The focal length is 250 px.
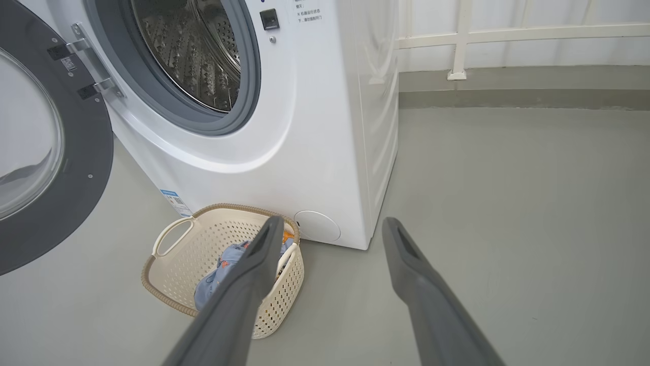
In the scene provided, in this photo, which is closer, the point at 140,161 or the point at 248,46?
the point at 248,46

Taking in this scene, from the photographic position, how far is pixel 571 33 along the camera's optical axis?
0.794 metres

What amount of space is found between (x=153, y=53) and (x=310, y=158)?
0.398 meters

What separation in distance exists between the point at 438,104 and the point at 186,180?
36.62 inches

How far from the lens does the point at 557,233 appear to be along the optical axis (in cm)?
50.4

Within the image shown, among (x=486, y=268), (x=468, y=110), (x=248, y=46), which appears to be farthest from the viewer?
(x=468, y=110)

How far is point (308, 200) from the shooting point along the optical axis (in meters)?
0.493

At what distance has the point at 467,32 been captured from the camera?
91.4cm

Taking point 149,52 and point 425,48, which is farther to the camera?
point 425,48

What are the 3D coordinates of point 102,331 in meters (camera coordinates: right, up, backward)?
(-0.496, -0.335, -0.537)

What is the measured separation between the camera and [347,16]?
29.3 cm

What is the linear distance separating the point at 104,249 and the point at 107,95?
0.512 metres

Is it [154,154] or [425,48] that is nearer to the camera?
[154,154]

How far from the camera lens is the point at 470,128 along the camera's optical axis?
2.831 feet

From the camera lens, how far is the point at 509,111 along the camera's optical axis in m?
0.904

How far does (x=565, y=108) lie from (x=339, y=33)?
0.995 m

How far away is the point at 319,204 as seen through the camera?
19.27 inches

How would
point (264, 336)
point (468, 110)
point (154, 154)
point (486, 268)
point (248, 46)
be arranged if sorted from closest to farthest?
point (248, 46) → point (264, 336) → point (486, 268) → point (154, 154) → point (468, 110)

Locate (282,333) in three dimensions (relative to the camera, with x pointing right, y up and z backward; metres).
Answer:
(-0.078, -0.281, -0.462)

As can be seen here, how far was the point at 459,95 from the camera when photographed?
960mm

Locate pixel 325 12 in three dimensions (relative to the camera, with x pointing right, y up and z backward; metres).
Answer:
(0.000, 0.185, -0.277)

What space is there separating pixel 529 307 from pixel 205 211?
0.651m

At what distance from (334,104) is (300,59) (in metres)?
0.071
